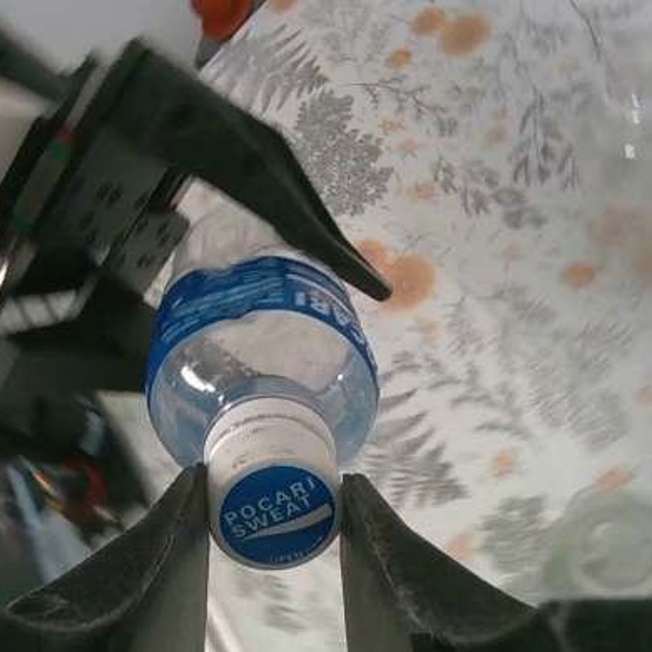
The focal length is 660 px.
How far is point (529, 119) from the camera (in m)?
0.476
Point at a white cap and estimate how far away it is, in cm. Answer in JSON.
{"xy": [271, 447], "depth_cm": 13.6}
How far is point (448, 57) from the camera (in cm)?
53.0
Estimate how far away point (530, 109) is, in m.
0.478
